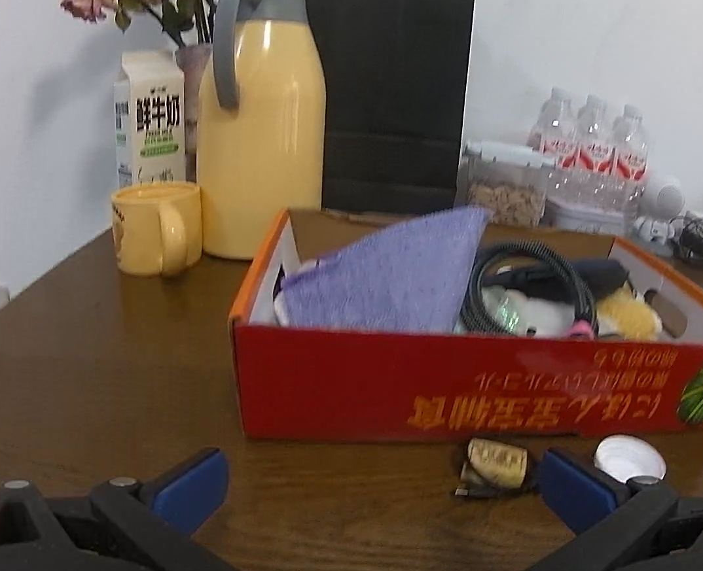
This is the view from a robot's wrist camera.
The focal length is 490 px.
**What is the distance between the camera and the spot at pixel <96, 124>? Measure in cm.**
70.1 cm.

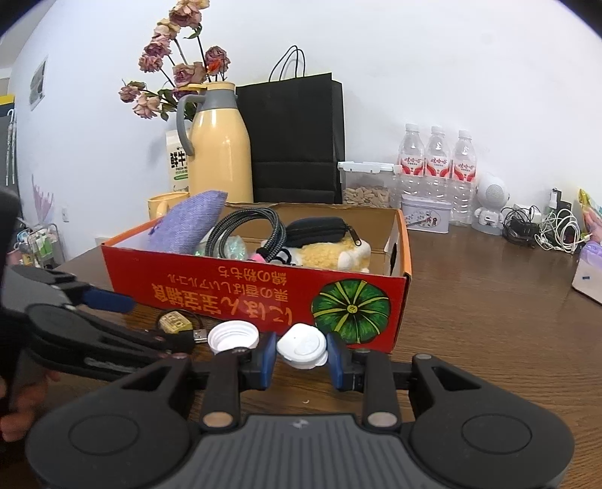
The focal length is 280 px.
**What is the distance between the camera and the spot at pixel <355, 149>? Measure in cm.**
63.6 cm.

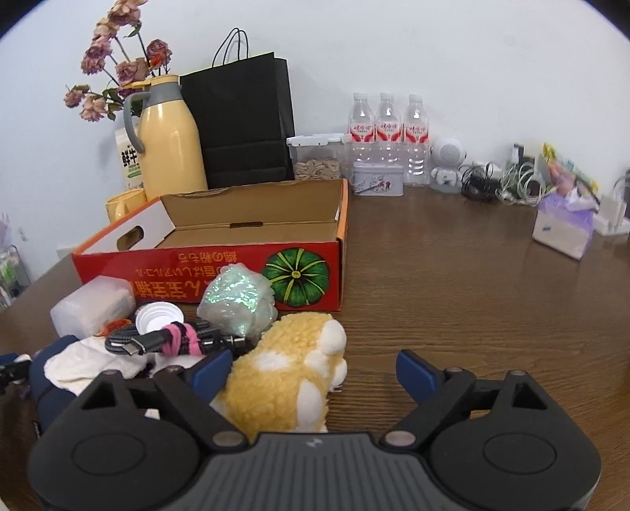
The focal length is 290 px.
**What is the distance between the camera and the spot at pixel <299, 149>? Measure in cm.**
56.0 cm.

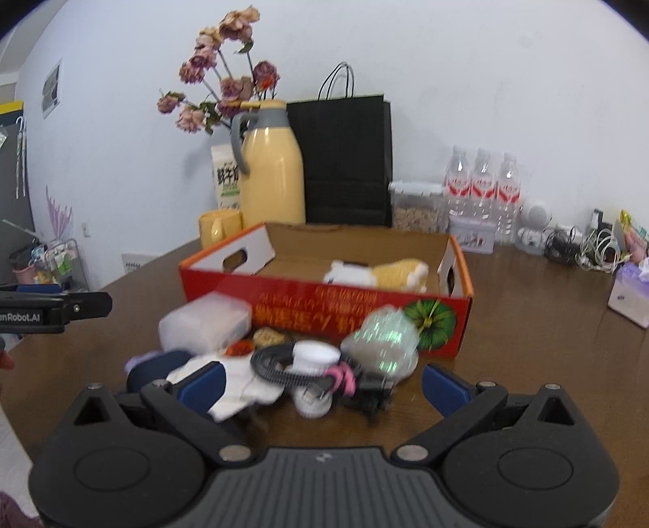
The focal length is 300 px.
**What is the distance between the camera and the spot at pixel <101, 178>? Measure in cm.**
109.4 cm.

